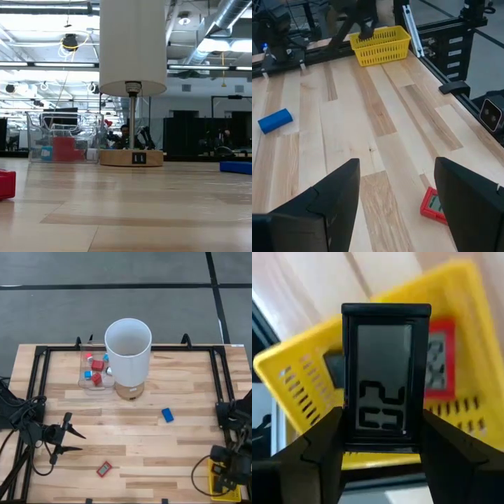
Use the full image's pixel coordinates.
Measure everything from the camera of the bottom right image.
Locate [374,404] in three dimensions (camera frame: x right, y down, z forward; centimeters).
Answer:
(-0.2, 1.1, 9.5)

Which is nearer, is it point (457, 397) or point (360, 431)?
point (360, 431)

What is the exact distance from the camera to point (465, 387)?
18.6 centimetres

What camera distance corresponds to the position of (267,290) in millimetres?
193

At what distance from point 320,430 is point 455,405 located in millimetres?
134

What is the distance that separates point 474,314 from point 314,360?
5.20 inches

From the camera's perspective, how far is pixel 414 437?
0.320ft

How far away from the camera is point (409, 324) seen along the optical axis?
0.088 meters

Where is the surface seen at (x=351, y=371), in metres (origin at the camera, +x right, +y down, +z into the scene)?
(-0.011, -0.003, 0.092)

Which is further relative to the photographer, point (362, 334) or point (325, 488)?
point (362, 334)

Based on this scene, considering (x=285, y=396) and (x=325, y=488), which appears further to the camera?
(x=285, y=396)

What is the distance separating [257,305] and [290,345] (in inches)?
3.68

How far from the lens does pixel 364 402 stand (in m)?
0.095

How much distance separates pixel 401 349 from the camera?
90mm

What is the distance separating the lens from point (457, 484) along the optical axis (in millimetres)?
69

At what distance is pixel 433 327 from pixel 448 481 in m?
0.117

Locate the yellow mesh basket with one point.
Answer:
(299, 367)

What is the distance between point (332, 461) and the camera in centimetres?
7.2
